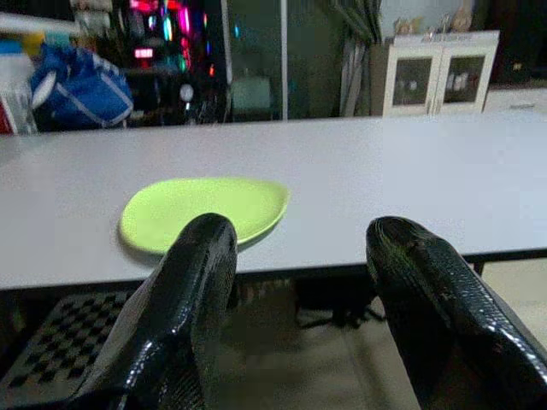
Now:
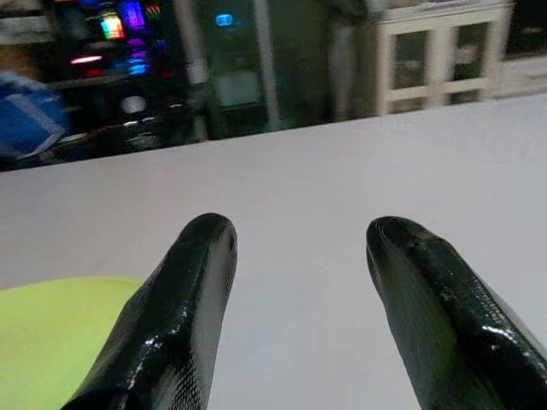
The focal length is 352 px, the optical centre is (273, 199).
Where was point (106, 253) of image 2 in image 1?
[221, 171]
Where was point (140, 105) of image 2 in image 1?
[190, 94]
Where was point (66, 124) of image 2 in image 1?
[133, 102]
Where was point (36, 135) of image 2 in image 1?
[118, 107]
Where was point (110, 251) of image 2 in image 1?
[223, 170]
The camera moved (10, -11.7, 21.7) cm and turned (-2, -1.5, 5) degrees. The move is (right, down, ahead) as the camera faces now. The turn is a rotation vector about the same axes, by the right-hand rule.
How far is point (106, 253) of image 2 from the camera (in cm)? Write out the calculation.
Match in image 1: (221, 171)
Lens distortion: small
With the camera's turn undone = (221, 171) rotated by (2, 1.5, -5) degrees = (227, 163)
Shift in x = 227 − 106 = 121 px
Pixels from centre = 227 − 273 = -46 px
Depth = (focal length × move right − pixels from centre × move ahead) / shift = (352 × 10 − (-46) × 21.7) / 121 = (3520 − (-998.2)) / 121 = 4518.2 / 121 = 37.3 cm
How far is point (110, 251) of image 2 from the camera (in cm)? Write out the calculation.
Match in image 1: (223, 170)
Lens distortion: small
With the camera's turn undone = (223, 170) rotated by (2, 1.5, -5) degrees = (229, 162)
Shift in x = 229 − 110 = 119 px
Pixels from centre = 229 − 273 = -44 px
Depth = (focal length × move right − pixels from centre × move ahead) / shift = (352 × 10 − (-44) × 21.7) / 119 = (3520 − (-954.8)) / 119 = 4474.8 / 119 = 37.6 cm
